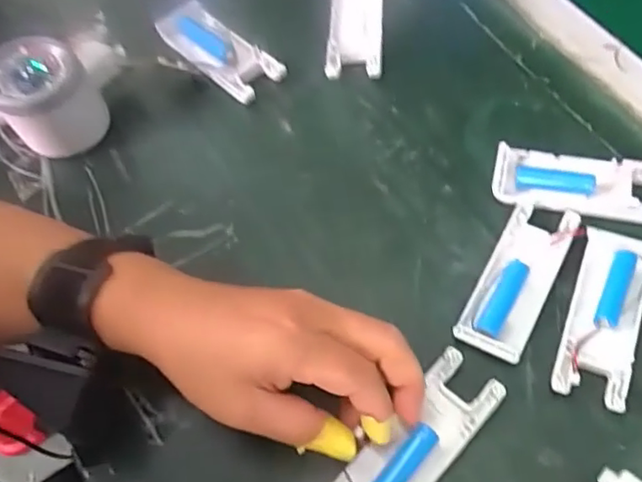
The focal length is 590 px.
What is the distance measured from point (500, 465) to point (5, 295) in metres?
0.276

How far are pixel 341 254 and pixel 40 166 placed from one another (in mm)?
224

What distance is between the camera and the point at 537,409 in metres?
0.302

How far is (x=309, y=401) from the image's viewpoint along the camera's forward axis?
0.291 m

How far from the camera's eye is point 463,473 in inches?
11.55

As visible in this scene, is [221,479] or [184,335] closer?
[184,335]

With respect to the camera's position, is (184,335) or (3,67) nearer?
(184,335)

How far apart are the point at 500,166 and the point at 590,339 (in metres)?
0.126

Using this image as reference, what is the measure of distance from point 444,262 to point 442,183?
0.060m

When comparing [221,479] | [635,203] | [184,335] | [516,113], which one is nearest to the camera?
[184,335]

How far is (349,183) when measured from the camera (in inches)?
15.49

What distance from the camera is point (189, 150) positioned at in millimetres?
431

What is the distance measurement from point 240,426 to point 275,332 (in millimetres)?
51

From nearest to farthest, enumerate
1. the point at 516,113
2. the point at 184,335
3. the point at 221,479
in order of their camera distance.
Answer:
1. the point at 184,335
2. the point at 221,479
3. the point at 516,113

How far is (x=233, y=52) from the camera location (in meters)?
0.454

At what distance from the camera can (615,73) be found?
40.4cm

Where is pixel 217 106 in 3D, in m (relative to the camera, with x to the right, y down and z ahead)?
(-0.072, -0.096, 0.452)

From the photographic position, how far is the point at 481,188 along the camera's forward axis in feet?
1.228

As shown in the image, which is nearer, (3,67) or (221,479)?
(221,479)

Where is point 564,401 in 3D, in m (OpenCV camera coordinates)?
(0.134, 0.088, 0.301)

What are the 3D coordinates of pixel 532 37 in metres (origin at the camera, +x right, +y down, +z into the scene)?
(0.157, -0.149, 0.428)

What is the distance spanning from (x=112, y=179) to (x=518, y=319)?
0.936 ft

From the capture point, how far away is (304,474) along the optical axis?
0.307m
